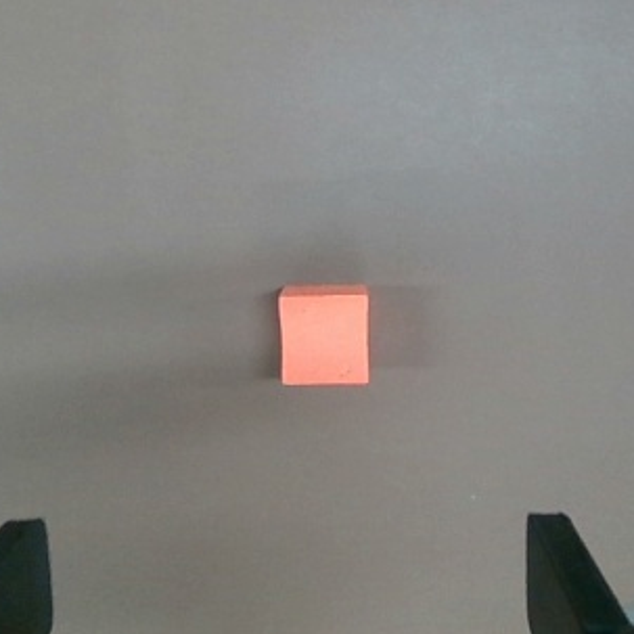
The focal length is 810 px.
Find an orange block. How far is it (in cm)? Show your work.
Location: (325, 317)
Edge pixels: (281, 334), (367, 334)
Size in the image = 367 − 281 = 86 px
True size ≈ 5.9 cm
Distance = focal length × true size / size in the image = 810 × 5.9 / 86 = 55.6 cm
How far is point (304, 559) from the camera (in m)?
0.636
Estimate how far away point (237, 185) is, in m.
0.610
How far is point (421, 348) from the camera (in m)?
0.620
